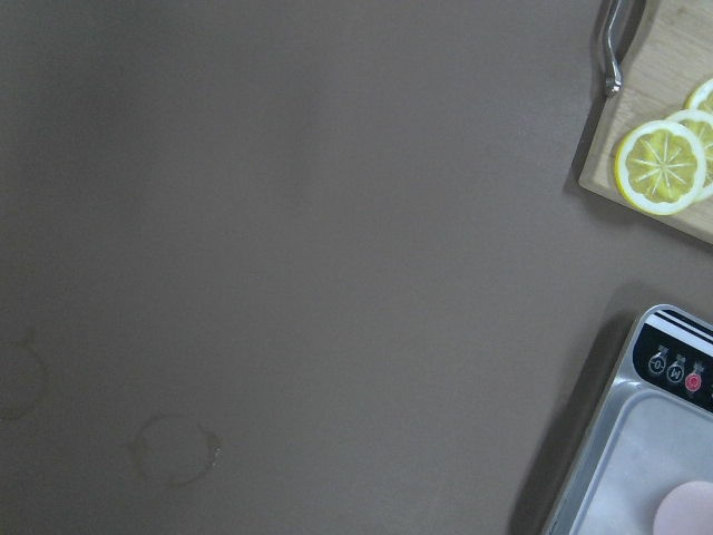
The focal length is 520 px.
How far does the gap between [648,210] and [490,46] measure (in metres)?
0.14

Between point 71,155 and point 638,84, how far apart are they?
0.34 metres

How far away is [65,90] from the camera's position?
286 millimetres

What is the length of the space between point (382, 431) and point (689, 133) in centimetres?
26.4

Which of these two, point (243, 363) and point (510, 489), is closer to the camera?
point (243, 363)

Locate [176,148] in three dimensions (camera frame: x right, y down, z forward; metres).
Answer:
(-0.103, -0.070, 0.296)

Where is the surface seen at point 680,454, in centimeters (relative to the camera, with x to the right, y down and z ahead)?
(19.7, 11.2, 31.5)

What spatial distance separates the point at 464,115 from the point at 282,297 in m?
0.16

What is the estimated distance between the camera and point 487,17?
32.2 cm

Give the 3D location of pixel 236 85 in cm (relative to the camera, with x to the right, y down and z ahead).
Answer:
(-7.0, -10.7, 30.0)

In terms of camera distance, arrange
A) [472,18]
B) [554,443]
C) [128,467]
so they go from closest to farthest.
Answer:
[128,467], [472,18], [554,443]

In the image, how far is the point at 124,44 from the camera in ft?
0.95

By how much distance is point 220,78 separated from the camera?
0.30 meters

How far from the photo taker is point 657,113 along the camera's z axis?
0.32 meters

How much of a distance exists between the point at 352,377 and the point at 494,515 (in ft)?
0.43

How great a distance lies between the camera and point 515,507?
339 millimetres

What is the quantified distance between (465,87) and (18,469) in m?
0.34

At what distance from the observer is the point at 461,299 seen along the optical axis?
1.074 feet

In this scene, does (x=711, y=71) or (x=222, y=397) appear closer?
(x=222, y=397)

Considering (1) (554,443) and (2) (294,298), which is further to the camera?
(1) (554,443)

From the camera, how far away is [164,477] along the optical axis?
0.994 ft

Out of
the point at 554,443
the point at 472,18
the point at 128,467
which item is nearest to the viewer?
the point at 128,467

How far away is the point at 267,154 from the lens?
0.30 m
